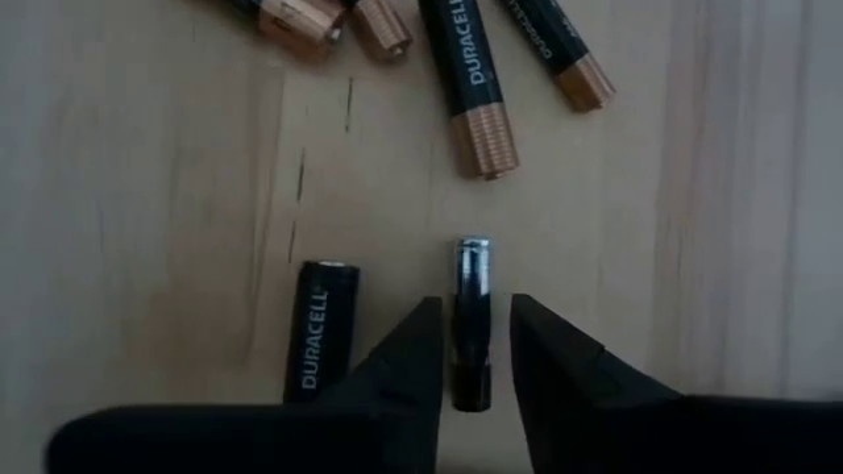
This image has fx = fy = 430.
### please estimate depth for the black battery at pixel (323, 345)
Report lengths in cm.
roughly 9.4 centimetres

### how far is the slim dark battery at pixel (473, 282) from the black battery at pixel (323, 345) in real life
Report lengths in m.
roughly 0.038 metres

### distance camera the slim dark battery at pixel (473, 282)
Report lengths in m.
roughly 0.105 metres

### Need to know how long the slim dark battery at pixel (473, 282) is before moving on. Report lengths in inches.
roughly 1.7 inches

